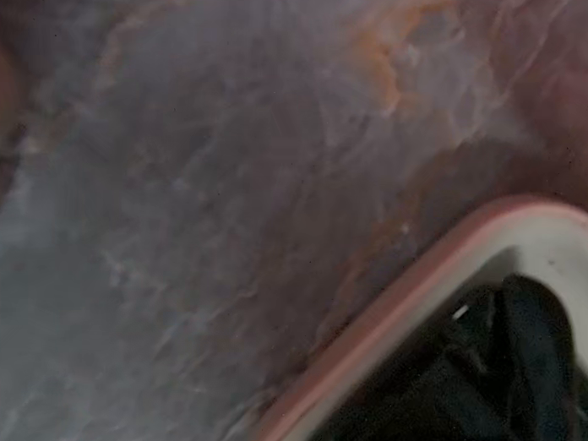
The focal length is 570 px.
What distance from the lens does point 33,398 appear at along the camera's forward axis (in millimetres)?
96

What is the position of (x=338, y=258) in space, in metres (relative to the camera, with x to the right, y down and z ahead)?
(0.008, 0.006, 0.090)

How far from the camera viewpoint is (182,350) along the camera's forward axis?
0.308ft

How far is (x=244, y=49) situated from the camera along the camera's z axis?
0.282ft

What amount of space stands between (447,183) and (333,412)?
0.037 m

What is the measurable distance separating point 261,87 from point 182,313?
33 mm

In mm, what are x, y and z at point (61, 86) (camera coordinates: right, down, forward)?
(-28, -15, 88)

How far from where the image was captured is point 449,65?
0.084m

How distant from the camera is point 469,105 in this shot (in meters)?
0.085

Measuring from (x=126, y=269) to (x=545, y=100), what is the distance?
6.7 centimetres

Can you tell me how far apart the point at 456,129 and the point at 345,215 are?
0.021 metres

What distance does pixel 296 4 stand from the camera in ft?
0.278

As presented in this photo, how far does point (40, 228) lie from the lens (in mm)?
92

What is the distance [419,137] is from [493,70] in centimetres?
1.4

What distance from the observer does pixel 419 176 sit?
8.7 centimetres

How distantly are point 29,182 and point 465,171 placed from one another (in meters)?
0.061

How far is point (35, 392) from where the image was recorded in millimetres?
96

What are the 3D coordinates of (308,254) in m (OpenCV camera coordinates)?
(0.003, 0.005, 0.090)
